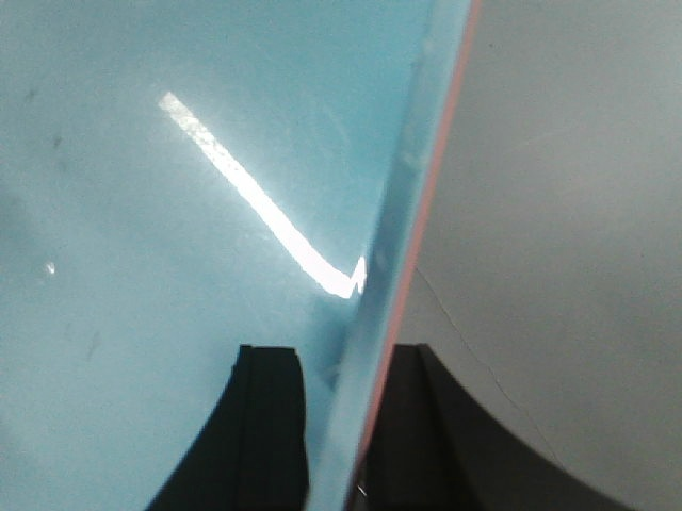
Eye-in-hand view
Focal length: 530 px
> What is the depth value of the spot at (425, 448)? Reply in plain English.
Seen from the camera, the spot at (425, 448) lies at a depth of 8.3 cm.
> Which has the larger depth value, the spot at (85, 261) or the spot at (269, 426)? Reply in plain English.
Between the spot at (269, 426) and the spot at (85, 261), the one that lies farther from the camera is the spot at (85, 261).
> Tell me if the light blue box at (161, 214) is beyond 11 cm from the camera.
Yes
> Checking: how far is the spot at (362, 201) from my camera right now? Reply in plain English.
Looking through the camera, the spot at (362, 201) is about 17.2 cm away.
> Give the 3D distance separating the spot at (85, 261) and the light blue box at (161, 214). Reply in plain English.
Going straight from the spot at (85, 261) to the light blue box at (161, 214) covers 3.2 cm.
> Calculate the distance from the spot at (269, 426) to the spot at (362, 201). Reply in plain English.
Taking depth into account, the spot at (269, 426) and the spot at (362, 201) are 9.7 cm apart.
